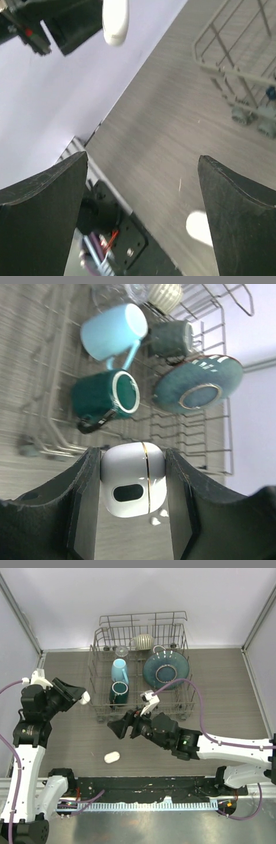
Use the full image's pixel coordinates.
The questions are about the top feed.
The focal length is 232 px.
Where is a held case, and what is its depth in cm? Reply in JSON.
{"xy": [115, 16], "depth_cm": 19.6}
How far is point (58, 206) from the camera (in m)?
0.104
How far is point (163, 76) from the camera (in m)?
0.556
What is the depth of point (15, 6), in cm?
17.2
